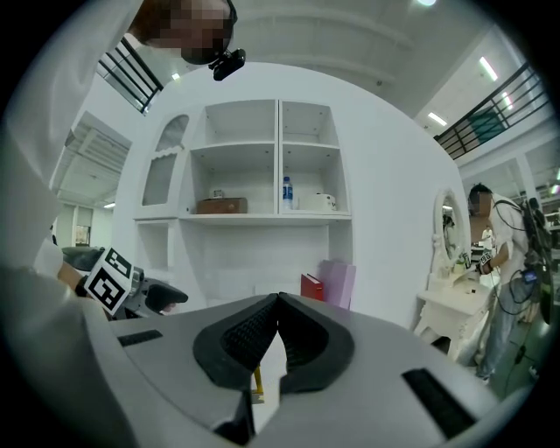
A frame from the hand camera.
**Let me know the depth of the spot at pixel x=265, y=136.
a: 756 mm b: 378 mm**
a

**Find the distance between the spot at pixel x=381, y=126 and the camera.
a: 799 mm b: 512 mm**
a

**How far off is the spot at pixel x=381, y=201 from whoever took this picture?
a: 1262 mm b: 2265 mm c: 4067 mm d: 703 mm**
d

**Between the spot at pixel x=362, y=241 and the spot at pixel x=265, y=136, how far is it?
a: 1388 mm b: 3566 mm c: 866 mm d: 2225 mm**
c

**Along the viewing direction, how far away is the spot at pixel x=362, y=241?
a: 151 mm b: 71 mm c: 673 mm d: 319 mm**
c

